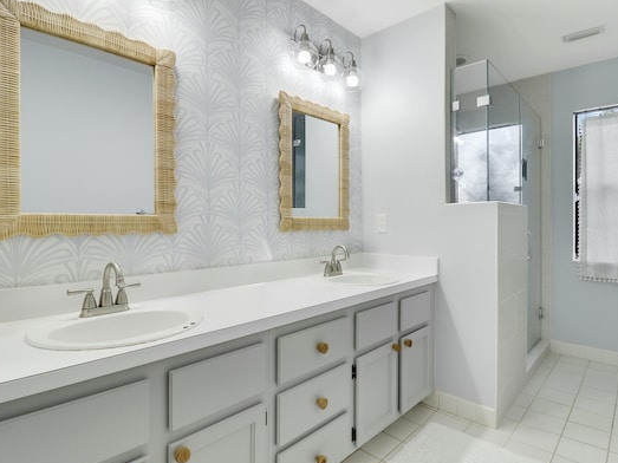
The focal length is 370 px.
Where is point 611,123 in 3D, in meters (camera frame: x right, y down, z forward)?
(2.38, -0.85, 2.84)

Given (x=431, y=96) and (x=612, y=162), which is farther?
(x=612, y=162)

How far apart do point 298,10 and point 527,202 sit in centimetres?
213

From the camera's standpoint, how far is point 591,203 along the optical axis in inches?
116

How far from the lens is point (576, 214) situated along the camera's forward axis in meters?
3.05

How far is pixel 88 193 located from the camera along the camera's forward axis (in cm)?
137

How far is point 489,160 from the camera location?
216 centimetres

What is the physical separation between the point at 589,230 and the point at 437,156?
1.73 m

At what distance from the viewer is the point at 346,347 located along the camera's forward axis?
1570 mm

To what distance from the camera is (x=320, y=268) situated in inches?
88.1

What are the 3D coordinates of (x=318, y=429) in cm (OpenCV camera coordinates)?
(4, 79, 145)

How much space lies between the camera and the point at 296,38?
2.10 meters

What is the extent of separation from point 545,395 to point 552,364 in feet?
2.18

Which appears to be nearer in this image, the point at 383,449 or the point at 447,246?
the point at 383,449

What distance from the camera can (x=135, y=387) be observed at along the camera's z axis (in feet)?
3.05

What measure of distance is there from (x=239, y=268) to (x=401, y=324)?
89cm

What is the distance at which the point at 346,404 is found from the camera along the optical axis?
5.17 ft

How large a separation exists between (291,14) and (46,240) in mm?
1735

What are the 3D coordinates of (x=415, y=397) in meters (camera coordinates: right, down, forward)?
(0.60, 0.93, 2.04)

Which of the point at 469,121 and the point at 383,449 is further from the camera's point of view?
the point at 469,121

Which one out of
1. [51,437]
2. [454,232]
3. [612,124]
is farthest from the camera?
[612,124]

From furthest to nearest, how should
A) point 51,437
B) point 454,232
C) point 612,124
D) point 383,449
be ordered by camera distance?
point 612,124 > point 454,232 > point 383,449 > point 51,437

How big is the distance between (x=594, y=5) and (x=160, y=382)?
3.01m
